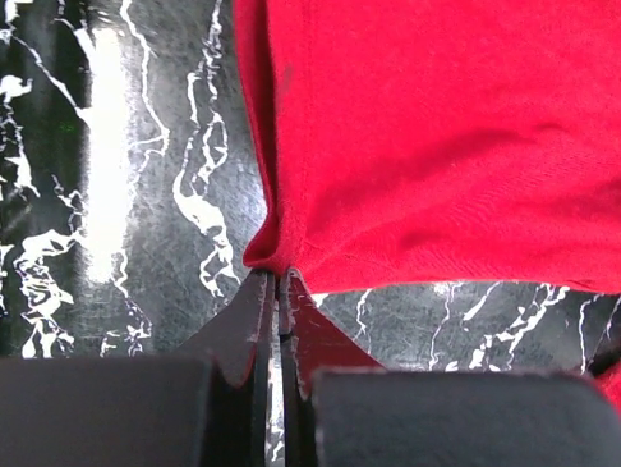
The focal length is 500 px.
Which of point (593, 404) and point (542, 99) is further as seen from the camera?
point (542, 99)

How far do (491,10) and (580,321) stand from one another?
212mm

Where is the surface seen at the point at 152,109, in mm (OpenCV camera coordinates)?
(-74, -58, 229)

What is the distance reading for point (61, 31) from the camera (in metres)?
0.208

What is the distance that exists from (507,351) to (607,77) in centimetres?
17.6

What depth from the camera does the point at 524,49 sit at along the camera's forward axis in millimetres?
236

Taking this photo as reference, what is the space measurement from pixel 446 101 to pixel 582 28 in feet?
0.228

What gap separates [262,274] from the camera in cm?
13.2

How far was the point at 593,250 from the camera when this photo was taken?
27.5 centimetres

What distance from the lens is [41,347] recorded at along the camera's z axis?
27.1 centimetres

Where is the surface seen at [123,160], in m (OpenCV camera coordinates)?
(-0.091, -0.035, 0.236)

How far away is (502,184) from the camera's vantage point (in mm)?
257

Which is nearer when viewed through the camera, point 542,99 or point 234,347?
point 234,347

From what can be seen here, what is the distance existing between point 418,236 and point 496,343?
11.8 cm

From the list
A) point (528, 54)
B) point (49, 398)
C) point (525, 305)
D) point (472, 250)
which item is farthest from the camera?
point (525, 305)

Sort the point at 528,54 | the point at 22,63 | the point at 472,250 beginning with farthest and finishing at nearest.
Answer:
the point at 472,250, the point at 528,54, the point at 22,63

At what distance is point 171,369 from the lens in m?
0.034

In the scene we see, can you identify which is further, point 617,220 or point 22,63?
point 617,220

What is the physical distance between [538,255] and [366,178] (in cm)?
10.7

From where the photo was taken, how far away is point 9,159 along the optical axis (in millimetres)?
226

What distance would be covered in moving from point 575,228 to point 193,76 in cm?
21.0

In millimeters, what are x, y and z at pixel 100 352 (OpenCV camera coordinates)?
(-119, 67, 278)

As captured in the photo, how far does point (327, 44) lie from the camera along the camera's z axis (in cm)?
22.3
